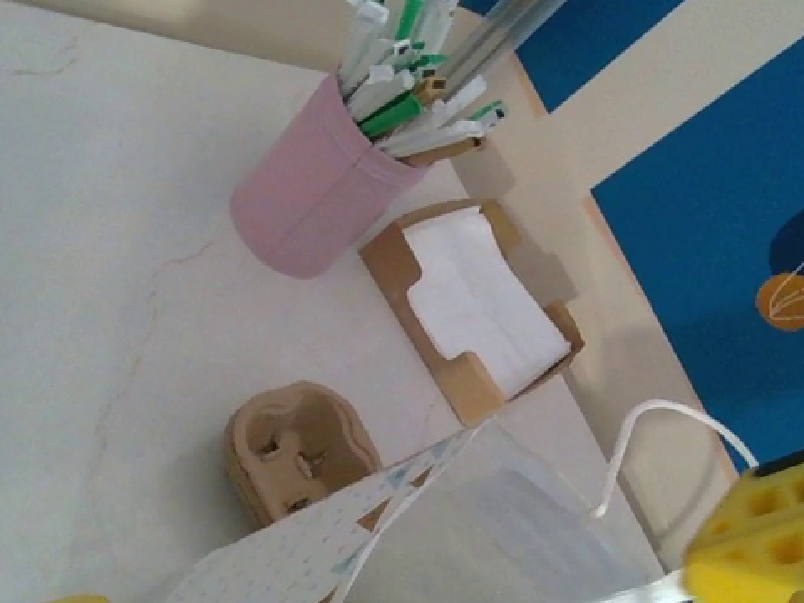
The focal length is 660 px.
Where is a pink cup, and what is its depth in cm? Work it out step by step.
Pixel: (324, 185)
Edges: (274, 146), (363, 233)
Size in the image = √((363 − 274)² + (233 − 146)²) = 124 px
Physical size ≈ 9.5 cm
Depth = focal length × physical size / size in the image = 660 × 9.5 / 124 = 50.6 cm
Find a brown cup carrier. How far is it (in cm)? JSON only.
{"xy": [297, 441], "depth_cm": 48.6}
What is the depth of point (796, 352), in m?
0.70
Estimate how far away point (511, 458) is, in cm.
24.3
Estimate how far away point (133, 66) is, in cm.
55.2
